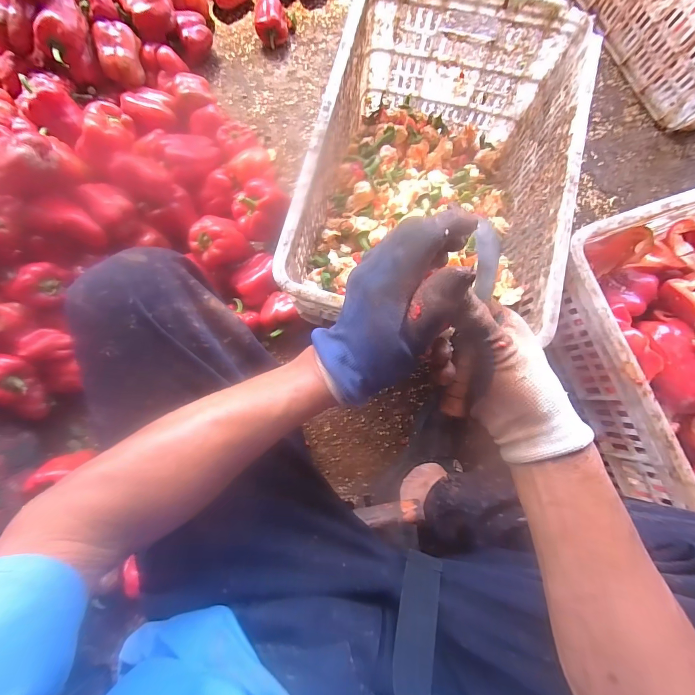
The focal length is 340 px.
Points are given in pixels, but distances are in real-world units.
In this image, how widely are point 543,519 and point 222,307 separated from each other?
0.327 m

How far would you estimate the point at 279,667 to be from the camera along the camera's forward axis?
0.274 metres

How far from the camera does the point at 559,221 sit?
1.460ft

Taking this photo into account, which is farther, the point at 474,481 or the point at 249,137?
the point at 249,137

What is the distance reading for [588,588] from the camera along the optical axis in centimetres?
25.9

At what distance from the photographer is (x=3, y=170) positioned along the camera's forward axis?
529 mm

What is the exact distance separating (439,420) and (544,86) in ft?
1.975

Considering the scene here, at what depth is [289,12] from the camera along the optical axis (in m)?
0.806

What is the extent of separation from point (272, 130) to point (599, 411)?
0.840 metres

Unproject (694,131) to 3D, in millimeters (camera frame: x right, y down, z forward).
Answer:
(732, -460, 739)

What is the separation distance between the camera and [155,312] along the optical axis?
0.275 metres

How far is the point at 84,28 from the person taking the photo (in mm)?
627

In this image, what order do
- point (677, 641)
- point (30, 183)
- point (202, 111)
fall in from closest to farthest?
point (677, 641), point (30, 183), point (202, 111)

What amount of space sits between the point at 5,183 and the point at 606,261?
3.161 feet

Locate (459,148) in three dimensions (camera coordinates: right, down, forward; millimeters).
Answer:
(223, -404, 681)

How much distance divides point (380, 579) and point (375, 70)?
808 millimetres

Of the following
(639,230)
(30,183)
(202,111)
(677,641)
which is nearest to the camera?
(677,641)

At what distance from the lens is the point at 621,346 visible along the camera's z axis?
0.426 metres

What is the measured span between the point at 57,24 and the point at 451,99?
75.7 cm

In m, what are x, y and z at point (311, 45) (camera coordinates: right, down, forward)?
(-0.091, -0.733, 0.789)

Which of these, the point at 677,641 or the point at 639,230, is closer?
the point at 677,641

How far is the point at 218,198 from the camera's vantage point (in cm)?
69.1
